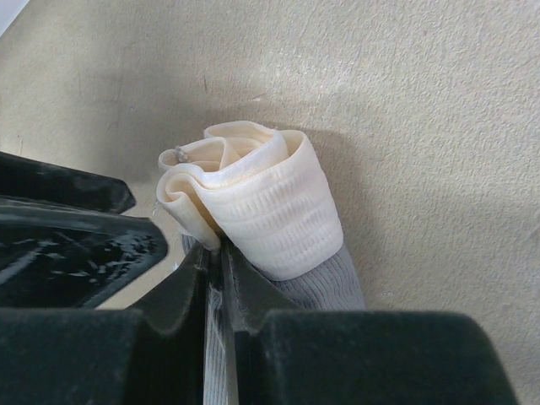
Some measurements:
Quick sanity check: is the ribbed grey cloth at pixel (325, 290) closer than 0.03 m to the end effector tips? Return JSON. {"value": false}
